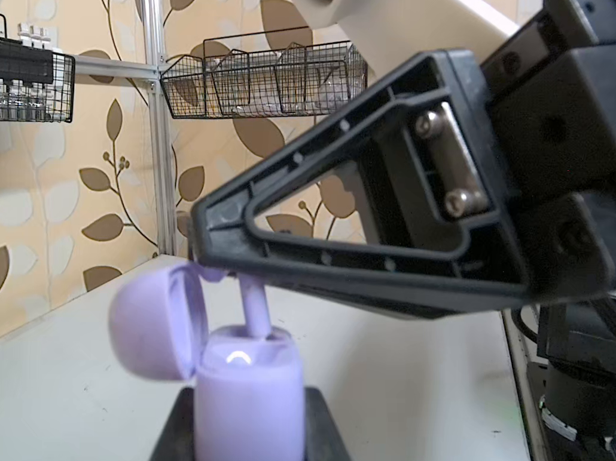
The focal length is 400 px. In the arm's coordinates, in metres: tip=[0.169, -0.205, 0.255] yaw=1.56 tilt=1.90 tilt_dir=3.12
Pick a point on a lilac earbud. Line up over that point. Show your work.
Lilac earbud: pixel (255, 312)
Where the gripper would land: (247, 414)
Gap right in the image ≈ 0.003 m
Gap up in the image ≈ -0.003 m
Image right, in the arm's axes = (cos(yaw), sin(yaw)) = (cos(1.56), sin(1.56)) = (0.011, 1.000)
Image up, in the arm's axes = (-sin(yaw), cos(yaw)) = (-1.000, 0.011)
Move = gap right × image right + gap up × image up = 0.003 × (0.011, 1.000) + (-0.003) × (-1.000, 0.011) = (0.003, 0.003) m
Goal = tip + move = (0.169, -0.205) + (0.003, 0.003) = (0.172, -0.202) m
Length of the move = √(0.003² + 0.003²) = 0.004 m
Lined up to begin with (within 0.02 m)? 0.004 < 0.02, so yes
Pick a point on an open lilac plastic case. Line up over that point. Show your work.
Open lilac plastic case: pixel (247, 451)
Where the gripper would land: (247, 414)
Gap right in the image ≈ 0.001 m
Gap up in the image ≈ -0.028 m
Image right, in the arm's axes = (cos(yaw), sin(yaw)) = (cos(1.56), sin(1.56)) = (0.011, 1.000)
Image up, in the arm's axes = (-sin(yaw), cos(yaw)) = (-1.000, 0.011)
Move = gap right × image right + gap up × image up = 0.001 × (0.011, 1.000) + (-0.028) × (-1.000, 0.011) = (0.028, 0.001) m
Goal = tip + move = (0.169, -0.205) + (0.028, 0.001) = (0.197, -0.204) m
Length of the move = √(0.028² + 0.001²) = 0.028 m
Lined up to begin with (within 0.02 m)? 0.028 ≥ 0.02, so no
